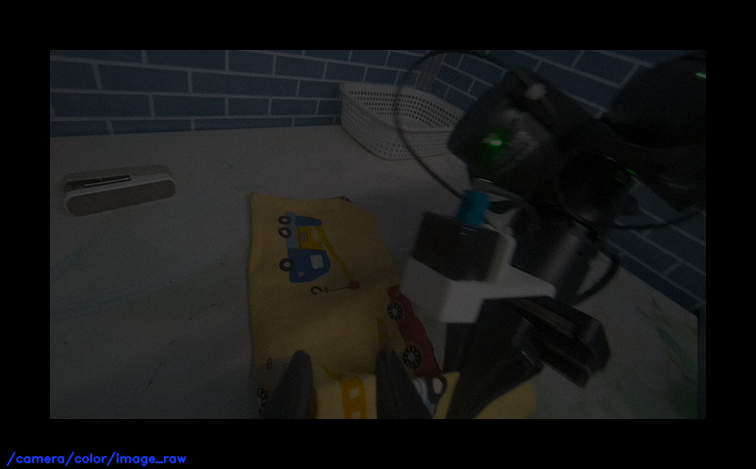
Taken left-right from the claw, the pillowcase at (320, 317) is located 1 inch left.
